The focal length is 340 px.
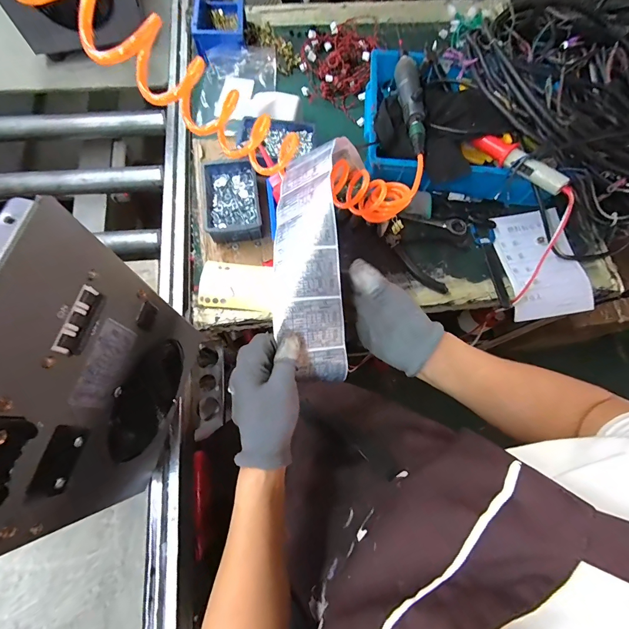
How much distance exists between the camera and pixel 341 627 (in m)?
0.200

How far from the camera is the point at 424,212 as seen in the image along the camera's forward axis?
2.018 ft

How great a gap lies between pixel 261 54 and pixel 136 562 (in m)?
0.966

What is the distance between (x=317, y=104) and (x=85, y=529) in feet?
2.797

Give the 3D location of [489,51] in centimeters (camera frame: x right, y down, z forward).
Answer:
(30.7, -46.1, 59.1)

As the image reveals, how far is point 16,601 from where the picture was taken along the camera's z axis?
456mm

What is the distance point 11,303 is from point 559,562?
1.061ft

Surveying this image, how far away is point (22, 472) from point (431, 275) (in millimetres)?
586

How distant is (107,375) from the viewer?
307 mm

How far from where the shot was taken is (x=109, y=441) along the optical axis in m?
0.346

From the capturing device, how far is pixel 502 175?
58.7 centimetres

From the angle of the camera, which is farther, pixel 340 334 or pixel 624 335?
pixel 624 335

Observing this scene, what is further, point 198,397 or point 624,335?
point 624,335

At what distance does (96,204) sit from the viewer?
912mm

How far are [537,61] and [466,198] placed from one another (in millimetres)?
311

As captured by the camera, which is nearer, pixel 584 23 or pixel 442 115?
pixel 442 115

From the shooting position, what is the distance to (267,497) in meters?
0.284

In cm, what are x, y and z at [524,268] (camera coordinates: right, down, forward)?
(38.4, -8.4, 61.7)

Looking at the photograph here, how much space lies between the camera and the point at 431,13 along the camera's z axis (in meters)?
0.795

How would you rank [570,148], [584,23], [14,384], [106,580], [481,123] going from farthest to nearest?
1. [584,23]
2. [481,123]
3. [570,148]
4. [106,580]
5. [14,384]

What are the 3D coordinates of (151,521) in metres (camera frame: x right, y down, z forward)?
(-0.235, 0.300, 0.488)

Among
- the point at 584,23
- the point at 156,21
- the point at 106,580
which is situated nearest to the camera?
the point at 156,21

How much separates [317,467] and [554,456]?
281 mm
